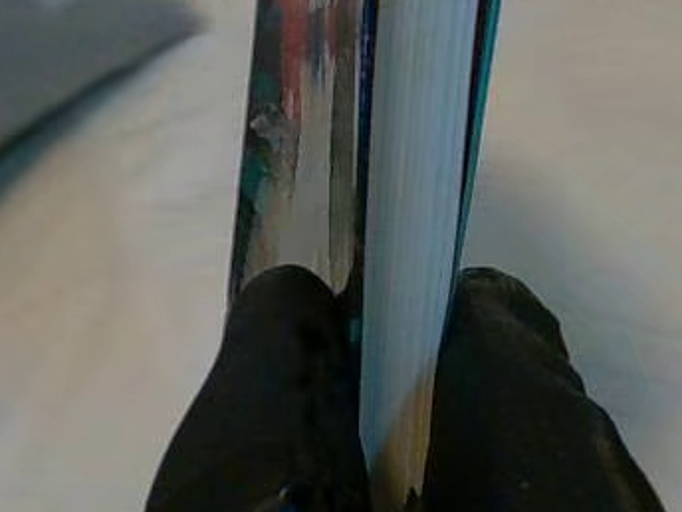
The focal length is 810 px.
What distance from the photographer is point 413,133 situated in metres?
0.07

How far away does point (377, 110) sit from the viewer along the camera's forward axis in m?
0.07

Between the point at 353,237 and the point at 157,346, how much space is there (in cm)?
27.2

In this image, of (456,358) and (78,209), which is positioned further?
(78,209)

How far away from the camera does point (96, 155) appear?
0.42m

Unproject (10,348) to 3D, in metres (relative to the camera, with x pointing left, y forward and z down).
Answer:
(0.145, 0.353, 0.040)

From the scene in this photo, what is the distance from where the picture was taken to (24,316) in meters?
0.36

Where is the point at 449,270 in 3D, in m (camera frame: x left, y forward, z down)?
(-0.010, 0.076, 0.001)

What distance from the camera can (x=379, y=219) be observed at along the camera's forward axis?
72mm

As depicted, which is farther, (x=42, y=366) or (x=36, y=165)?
(x=36, y=165)

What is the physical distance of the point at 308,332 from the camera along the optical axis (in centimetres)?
7.7

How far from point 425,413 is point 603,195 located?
26.7 cm

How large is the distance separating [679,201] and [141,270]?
0.23m

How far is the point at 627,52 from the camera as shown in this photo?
0.37m

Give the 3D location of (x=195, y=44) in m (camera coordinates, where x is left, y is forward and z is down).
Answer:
(0.084, 0.461, -0.122)

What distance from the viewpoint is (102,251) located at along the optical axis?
37.5 cm

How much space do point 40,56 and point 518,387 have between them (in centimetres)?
39.2

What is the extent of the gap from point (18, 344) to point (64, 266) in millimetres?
42

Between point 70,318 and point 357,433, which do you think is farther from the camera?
point 70,318

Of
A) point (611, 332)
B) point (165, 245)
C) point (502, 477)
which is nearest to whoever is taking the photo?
point (502, 477)

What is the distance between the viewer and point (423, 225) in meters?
0.07

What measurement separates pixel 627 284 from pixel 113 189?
244mm

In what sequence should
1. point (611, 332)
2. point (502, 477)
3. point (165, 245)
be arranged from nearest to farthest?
point (502, 477)
point (611, 332)
point (165, 245)
